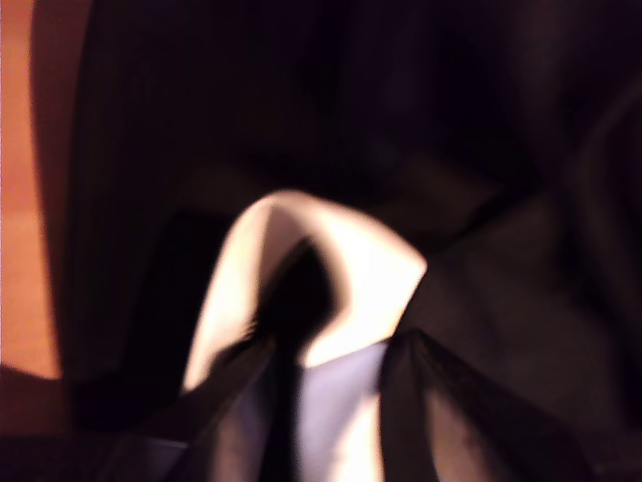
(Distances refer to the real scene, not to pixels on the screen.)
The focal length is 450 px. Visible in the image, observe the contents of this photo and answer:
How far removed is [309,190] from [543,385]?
0.13 m

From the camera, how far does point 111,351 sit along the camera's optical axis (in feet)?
0.41

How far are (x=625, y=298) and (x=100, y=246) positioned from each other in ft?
0.76

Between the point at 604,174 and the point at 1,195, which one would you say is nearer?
the point at 1,195

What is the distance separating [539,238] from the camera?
0.672 ft

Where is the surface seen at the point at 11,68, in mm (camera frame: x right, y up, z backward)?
(-87, 49, -123)

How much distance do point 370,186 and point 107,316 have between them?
0.10 metres

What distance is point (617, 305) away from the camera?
223 mm

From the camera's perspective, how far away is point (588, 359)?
0.692 ft

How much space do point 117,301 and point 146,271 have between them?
0.038ft

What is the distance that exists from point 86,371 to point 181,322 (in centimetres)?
2.7

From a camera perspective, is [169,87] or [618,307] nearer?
[169,87]

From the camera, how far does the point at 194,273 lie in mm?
139

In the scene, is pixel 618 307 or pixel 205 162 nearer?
pixel 205 162

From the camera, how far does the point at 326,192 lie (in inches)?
6.23

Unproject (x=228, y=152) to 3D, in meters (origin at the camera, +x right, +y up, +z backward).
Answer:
(-0.033, 0.031, -0.145)

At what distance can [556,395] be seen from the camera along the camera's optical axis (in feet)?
0.65

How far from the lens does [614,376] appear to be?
0.715 ft

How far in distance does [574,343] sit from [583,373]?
0.56 inches

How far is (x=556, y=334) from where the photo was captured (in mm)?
203

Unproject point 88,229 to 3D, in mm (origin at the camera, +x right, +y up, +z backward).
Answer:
(-67, 6, -125)
